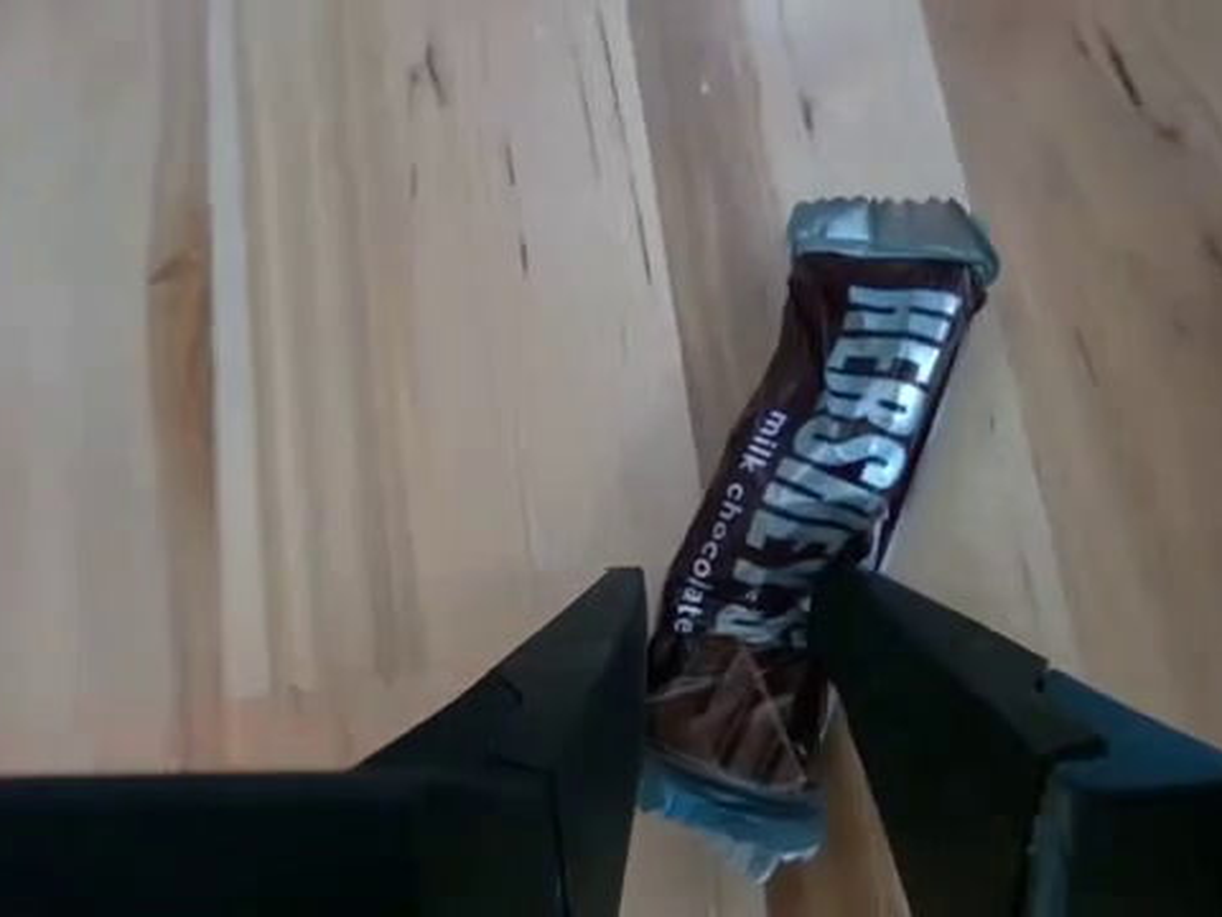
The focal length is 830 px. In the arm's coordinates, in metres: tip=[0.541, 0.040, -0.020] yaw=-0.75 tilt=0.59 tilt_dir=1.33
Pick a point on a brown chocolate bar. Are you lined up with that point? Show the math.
Brown chocolate bar: pixel (798, 510)
Spot straight below the gripper: (757, 601)
Offset right in the image ≈ 0.010 m
Offset up in the image ≈ 0.010 m
Image right, in the arm's axes = (cos(yaw), sin(yaw)) = (cos(-0.75), sin(-0.75)) = (0.732, -0.682)
Image up, in the arm's axes = (-sin(yaw), cos(yaw)) = (0.682, 0.732)
Move = offset right * image right + offset up * image up = 0.010 * (0.732, -0.682) + 0.010 * (0.682, 0.732) = (0.014, 0.000) m
New position = tip + move = (0.541, 0.040) + (0.014, 0.000) = (0.555, 0.040) m
Distance to move = sqrt(0.014^2 + 0.000^2) = 0.014 m
Lined up (within 0.02 m)? 0.014 < 0.02, so yes
